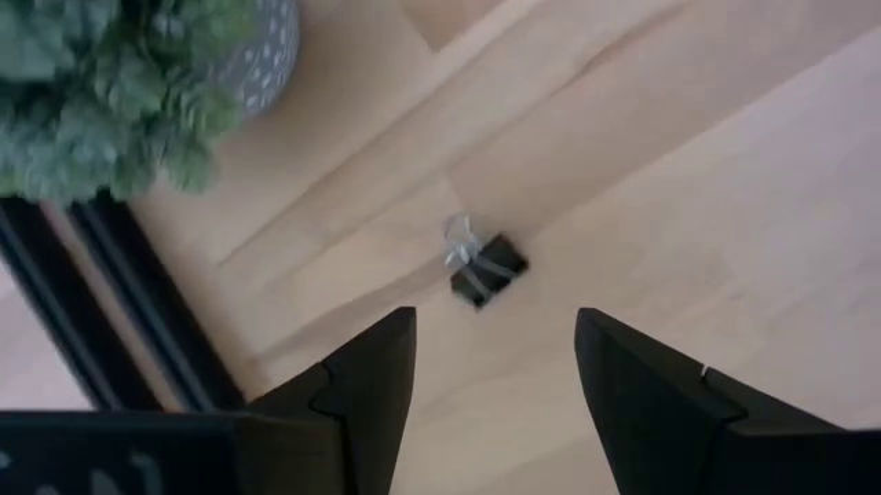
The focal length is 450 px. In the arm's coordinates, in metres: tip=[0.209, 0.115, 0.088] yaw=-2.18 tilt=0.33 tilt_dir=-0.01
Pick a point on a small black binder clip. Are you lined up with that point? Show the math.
Small black binder clip: at (487, 263)
Spot straight below the gripper: (507, 279)
Error right in the picture: about -0.008 m
Error up in the picture: about 0.008 m
Picture right, in the arm's axes = (cos(yaw), sin(yaw)) = (cos(-2.18), sin(-2.18)) = (-0.572, -0.820)
Picture up, in the arm's axes = (-sin(yaw), cos(yaw)) = (0.820, -0.572)
Move = error right * picture right + error up * picture up = -0.008 * (-0.572, -0.820) + 0.008 * (0.820, -0.572) = (0.011, 0.002) m
Target = tip + move = (0.209, 0.115) + (0.011, 0.002) = (0.220, 0.117) m
Distance to move = sqrt(0.011^2 + 0.002^2) = 0.011 m
Lined up (within 0.02 m)? 0.011 < 0.02, so yes
